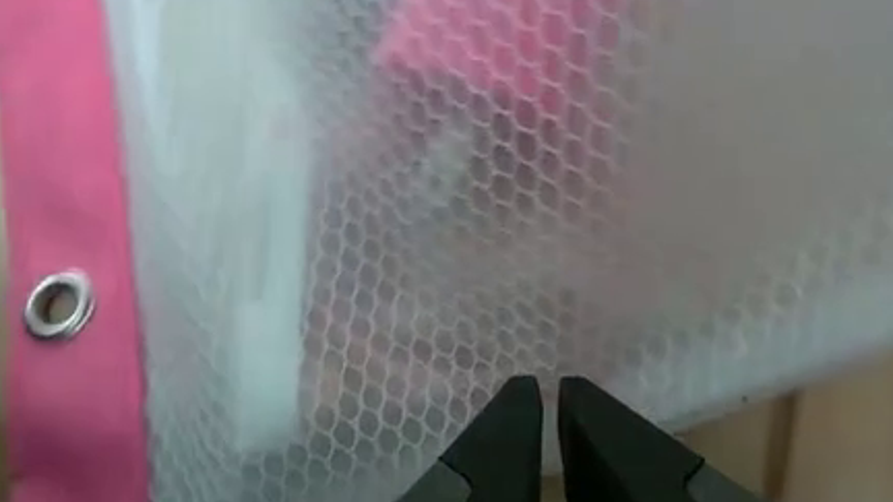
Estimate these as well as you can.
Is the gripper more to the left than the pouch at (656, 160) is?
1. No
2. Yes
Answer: 2
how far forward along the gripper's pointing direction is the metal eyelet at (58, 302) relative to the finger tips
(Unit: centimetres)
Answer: 1.8 centimetres.
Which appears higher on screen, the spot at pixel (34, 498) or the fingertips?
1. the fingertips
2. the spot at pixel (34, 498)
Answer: 1
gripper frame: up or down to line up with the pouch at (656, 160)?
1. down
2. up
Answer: 2
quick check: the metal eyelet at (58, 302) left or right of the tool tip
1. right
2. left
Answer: 2
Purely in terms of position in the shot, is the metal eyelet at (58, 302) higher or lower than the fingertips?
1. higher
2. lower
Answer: 1
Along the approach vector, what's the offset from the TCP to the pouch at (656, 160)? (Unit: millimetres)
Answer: 12 millimetres.
